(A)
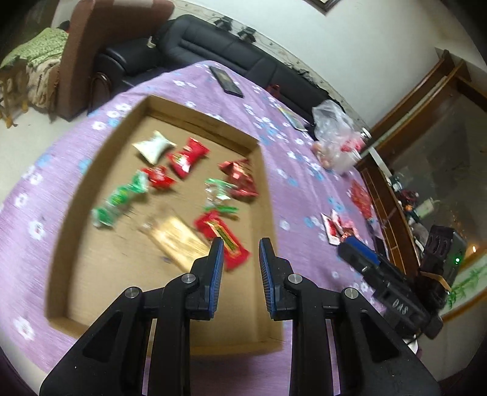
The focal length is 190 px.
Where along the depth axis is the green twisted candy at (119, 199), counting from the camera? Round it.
15 cm.
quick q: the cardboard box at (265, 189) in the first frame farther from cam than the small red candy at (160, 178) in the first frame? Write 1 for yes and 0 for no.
1
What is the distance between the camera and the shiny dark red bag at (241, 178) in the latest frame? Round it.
26 cm.
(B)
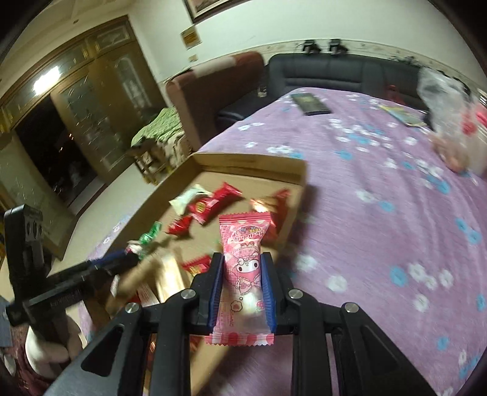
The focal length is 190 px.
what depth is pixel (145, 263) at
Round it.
23 cm.
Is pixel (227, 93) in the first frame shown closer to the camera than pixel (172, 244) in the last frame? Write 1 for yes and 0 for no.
0
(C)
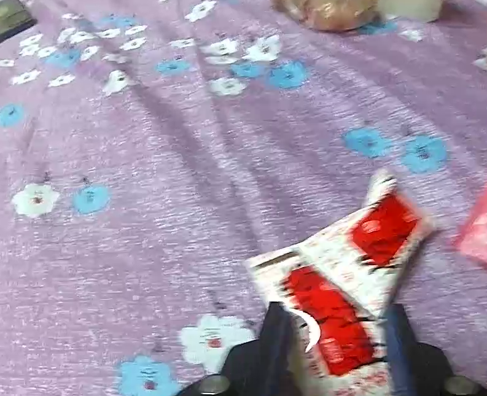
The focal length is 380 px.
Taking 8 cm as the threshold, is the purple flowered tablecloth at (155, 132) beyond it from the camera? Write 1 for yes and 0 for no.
1
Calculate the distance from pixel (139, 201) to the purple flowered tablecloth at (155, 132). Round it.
5 cm.
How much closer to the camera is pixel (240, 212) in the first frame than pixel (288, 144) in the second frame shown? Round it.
7 cm.
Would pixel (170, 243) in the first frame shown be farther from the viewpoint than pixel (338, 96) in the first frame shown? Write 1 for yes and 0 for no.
0
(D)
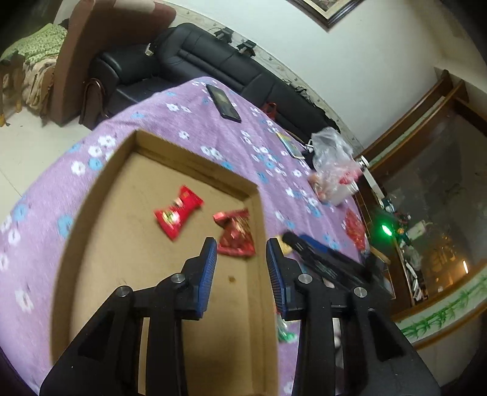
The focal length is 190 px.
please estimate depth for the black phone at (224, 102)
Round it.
49 cm.
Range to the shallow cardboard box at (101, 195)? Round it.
15 cm.
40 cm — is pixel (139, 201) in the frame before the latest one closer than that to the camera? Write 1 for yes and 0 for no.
1
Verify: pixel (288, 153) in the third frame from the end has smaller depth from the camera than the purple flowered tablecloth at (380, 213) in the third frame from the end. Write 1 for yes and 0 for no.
0
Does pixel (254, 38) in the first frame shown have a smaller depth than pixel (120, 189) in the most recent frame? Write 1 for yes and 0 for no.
0
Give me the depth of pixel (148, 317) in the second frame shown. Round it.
7 cm.
